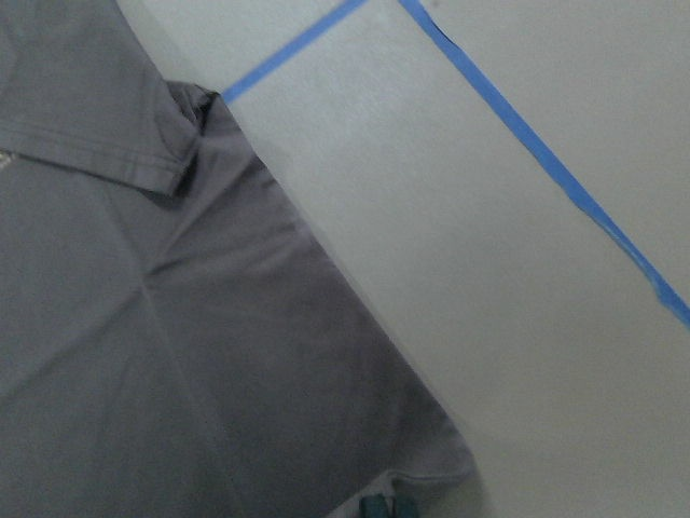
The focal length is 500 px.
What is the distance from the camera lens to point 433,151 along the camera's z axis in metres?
0.305

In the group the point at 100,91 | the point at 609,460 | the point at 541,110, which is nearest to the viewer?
the point at 609,460

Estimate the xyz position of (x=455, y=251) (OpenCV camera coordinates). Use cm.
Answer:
(6.4, -0.3, 29.1)

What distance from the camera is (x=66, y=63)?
36.3 centimetres

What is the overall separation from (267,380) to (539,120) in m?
0.222

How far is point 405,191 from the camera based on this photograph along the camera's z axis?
0.303 metres

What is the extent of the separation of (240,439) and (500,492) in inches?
5.65

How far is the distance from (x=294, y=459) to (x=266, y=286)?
0.100 meters

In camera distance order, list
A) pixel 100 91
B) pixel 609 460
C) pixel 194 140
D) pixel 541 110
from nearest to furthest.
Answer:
pixel 609 460, pixel 541 110, pixel 194 140, pixel 100 91

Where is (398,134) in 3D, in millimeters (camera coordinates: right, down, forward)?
(32, -77, 311)

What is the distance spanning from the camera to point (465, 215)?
294 millimetres

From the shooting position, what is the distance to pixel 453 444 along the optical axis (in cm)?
26.7

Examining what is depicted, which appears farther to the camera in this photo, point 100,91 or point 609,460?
point 100,91

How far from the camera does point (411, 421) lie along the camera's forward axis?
27.4cm

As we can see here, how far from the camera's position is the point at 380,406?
277 mm

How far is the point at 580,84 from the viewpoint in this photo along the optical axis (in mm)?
296

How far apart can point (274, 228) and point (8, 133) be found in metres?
0.218

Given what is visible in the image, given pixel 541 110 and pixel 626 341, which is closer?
pixel 626 341

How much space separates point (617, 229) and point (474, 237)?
0.252ft

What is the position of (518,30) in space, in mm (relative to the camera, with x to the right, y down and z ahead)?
(107, -141, 310)

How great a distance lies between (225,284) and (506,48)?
8.94 inches

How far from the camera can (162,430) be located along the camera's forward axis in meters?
0.294

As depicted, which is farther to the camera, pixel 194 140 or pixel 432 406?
pixel 194 140
